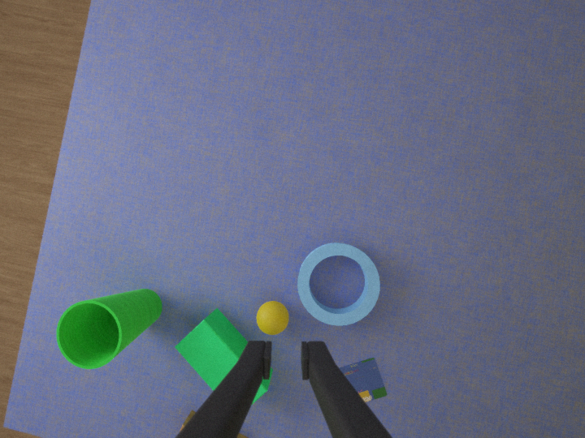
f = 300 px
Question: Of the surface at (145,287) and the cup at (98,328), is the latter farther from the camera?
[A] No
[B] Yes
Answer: [A] No

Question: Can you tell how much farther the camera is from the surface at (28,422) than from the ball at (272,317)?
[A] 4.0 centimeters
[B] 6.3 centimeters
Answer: [B] 6.3 centimeters

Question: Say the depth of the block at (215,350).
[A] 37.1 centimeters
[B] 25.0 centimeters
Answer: [A] 37.1 centimeters

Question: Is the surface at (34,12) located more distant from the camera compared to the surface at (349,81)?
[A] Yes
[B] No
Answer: [A] Yes

